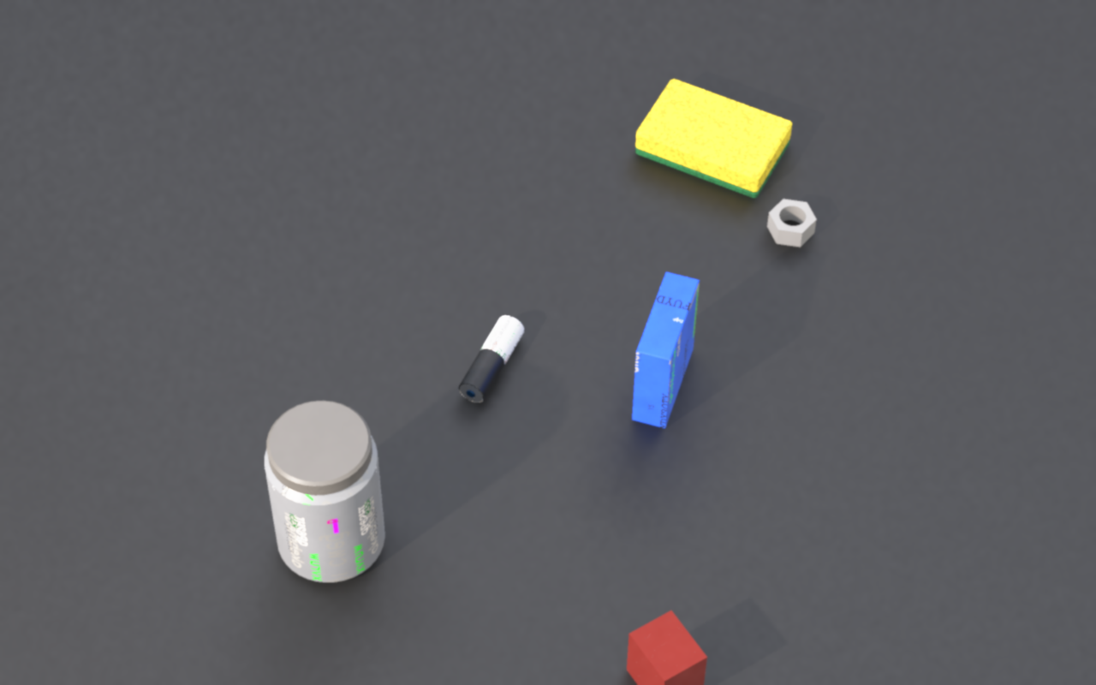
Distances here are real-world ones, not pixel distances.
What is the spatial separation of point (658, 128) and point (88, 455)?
0.518 meters

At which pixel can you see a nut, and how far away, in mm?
(794, 214), 1768 mm

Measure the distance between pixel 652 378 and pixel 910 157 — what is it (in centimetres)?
34.8

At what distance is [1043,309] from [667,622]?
430 millimetres

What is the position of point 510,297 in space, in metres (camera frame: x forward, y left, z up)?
(1.724, 0.028, 0.034)

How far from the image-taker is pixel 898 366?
1686mm

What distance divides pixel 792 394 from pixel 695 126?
256 mm

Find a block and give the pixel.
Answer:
(665,654)

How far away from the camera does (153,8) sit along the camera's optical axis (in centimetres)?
191.5

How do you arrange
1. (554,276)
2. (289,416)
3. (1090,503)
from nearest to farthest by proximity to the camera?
(289,416) → (1090,503) → (554,276)

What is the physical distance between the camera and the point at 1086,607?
1559 millimetres

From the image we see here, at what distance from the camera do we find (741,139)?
5.879 ft

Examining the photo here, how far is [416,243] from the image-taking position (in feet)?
5.763

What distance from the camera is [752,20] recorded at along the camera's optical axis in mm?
1910

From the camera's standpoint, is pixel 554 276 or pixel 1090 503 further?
pixel 554 276

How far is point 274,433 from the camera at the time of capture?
4.906 ft

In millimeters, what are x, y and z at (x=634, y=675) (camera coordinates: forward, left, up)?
(1516, -58, -224)

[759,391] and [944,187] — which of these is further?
[944,187]

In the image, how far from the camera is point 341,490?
1483 mm
